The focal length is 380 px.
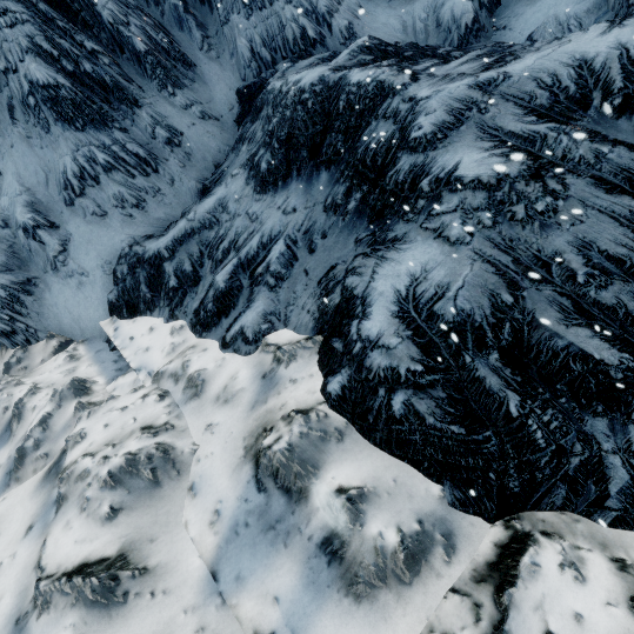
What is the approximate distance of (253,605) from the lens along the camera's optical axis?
4949mm

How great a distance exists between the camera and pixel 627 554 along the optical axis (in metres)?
3.74

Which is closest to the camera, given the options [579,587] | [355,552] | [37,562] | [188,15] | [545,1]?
[579,587]

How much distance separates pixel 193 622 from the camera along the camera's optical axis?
16.4ft

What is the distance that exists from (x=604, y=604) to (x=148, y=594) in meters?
5.50

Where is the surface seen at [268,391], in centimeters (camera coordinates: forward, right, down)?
(707, -89, 138)

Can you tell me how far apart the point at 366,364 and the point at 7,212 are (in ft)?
48.7

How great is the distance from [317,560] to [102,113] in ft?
49.5

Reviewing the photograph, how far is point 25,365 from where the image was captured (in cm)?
1205

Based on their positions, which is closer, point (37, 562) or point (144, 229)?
point (37, 562)

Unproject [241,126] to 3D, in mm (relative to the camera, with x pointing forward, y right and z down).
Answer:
(14436, -2878, -7337)

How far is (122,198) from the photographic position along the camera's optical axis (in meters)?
13.3

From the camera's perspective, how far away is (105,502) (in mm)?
6552

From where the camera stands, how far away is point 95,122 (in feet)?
42.8

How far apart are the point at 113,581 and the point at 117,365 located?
640cm

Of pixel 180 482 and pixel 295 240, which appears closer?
pixel 180 482

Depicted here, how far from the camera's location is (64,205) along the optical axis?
13.3 metres

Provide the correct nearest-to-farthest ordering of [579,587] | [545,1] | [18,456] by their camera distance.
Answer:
[579,587]
[18,456]
[545,1]

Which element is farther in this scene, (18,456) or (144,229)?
(144,229)

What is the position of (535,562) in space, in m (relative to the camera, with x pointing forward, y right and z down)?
(3.70, 2.16, 2.42)

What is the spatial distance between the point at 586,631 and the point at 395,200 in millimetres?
6246

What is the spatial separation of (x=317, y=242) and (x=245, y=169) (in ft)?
15.3

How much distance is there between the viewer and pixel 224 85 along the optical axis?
586 inches
